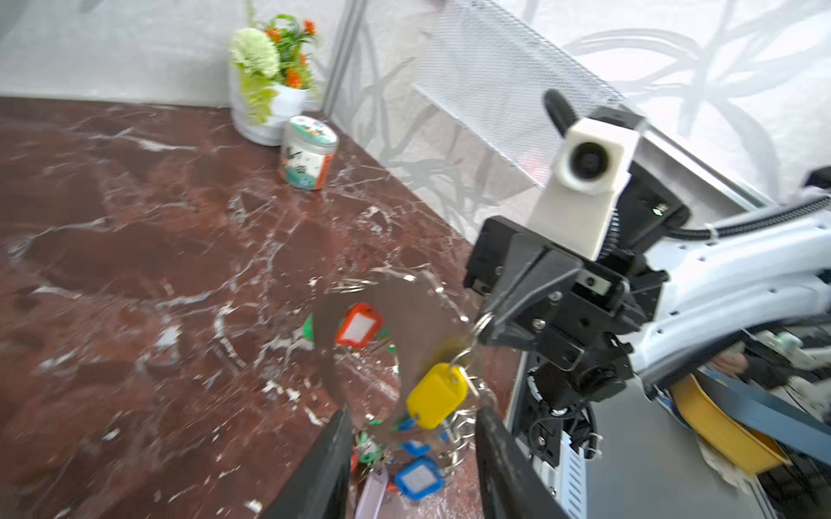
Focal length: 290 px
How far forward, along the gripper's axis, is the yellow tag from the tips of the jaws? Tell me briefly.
4.5 centimeters in the pointing direction.
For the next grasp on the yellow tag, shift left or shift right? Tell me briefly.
Right, no doubt.
